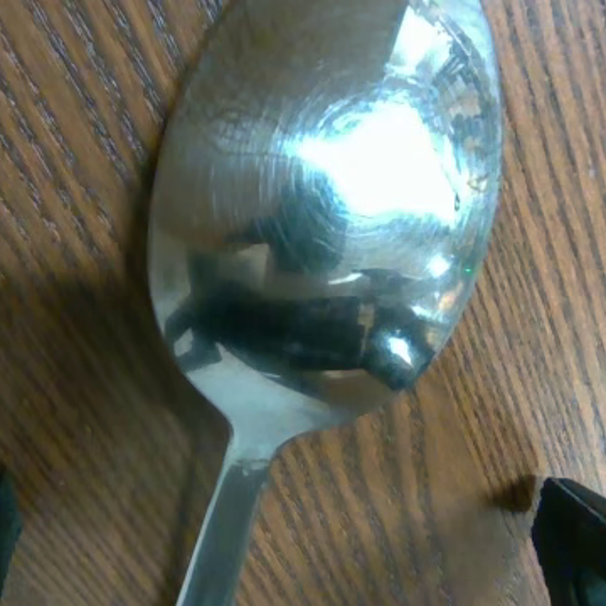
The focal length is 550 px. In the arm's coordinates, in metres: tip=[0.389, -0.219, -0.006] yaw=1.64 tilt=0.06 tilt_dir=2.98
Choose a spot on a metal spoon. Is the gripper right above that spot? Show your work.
Metal spoon: at (317, 186)
Going straight down, the gripper lands at: (270, 497)
Offset right in the image ≈ 0.006 m
Offset up in the image ≈ 0.055 m
Image right, in the arm's axes = (cos(yaw), sin(yaw)) = (cos(1.64), sin(1.64)) = (-0.069, 0.998)
Image up, in the arm's axes = (-sin(yaw), cos(yaw)) = (-0.998, -0.069)
Move = offset right × image right + offset up × image up = 0.006 × (-0.069, 0.998) + 0.055 × (-0.998, -0.069) = (-0.055, 0.002) m
Goal = tip + move = (0.389, -0.219) + (-0.055, 0.002) = (0.334, -0.217) m
Distance to move = √((-0.055)² + 0.002²) = 0.055 m
Lined up (within 0.02 m)? 0.055 ≥ 0.02, so no
